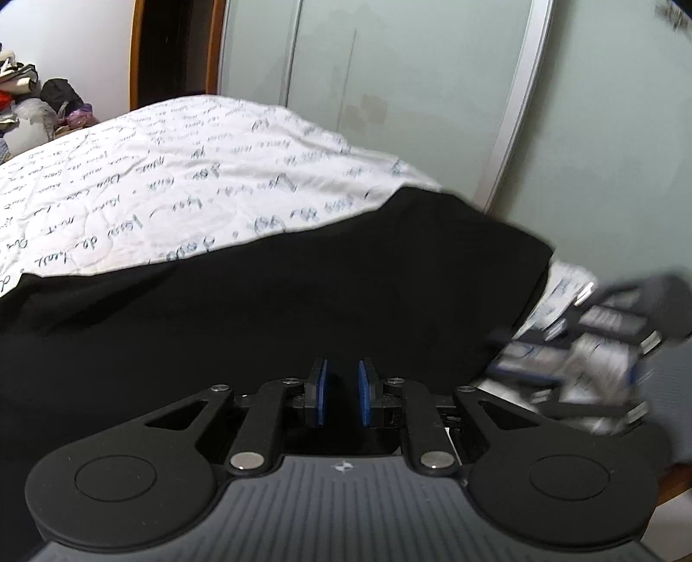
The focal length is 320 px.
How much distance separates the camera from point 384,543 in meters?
0.038

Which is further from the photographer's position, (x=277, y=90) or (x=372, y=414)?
(x=277, y=90)

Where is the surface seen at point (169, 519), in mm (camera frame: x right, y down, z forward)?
(-30, 40, 38)

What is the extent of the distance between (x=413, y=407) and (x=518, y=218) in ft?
1.904

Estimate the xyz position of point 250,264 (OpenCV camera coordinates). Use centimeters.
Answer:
(-6.1, -1.4, 20.1)

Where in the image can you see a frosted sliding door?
(605, 129)

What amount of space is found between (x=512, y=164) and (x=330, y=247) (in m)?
0.471

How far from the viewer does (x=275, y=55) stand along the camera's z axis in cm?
87.8

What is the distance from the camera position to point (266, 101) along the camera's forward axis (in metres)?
1.008

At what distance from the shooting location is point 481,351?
0.174 m

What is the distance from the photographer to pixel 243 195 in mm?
297

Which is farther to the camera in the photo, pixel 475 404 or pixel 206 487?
pixel 475 404

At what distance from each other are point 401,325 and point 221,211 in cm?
19.4

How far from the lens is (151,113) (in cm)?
53.3

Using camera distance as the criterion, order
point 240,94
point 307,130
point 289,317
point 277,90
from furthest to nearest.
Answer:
point 240,94, point 277,90, point 307,130, point 289,317

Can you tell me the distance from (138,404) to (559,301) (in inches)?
12.37

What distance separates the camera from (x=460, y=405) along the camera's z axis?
0.086 metres

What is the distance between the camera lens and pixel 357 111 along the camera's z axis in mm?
710
